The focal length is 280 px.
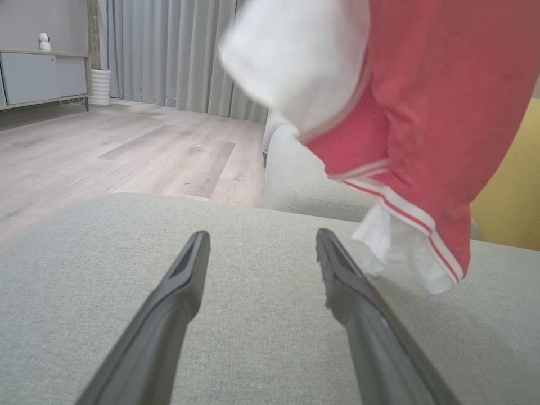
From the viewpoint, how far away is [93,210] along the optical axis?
16.21 inches

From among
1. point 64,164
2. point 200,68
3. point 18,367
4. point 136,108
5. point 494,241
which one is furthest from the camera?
point 200,68

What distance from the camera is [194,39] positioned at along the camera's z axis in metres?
3.322

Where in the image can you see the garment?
[424, 101]

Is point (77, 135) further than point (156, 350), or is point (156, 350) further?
point (77, 135)

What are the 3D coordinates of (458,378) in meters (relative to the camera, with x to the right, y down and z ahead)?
(0.169, 0.157, 0.236)

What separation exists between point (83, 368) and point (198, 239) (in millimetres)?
189

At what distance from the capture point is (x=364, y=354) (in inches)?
2.54

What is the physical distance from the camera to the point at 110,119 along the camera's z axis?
245.3cm

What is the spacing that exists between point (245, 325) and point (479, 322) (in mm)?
263

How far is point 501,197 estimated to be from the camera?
0.748 metres

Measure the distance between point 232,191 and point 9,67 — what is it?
5.431ft

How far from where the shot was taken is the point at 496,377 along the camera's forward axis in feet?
0.790

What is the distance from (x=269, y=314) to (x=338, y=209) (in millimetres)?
474

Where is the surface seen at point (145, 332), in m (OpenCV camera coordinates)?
(-0.029, 0.030, 0.061)

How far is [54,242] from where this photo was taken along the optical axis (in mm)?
326

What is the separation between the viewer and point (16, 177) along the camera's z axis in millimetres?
1184

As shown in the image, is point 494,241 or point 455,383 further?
point 494,241
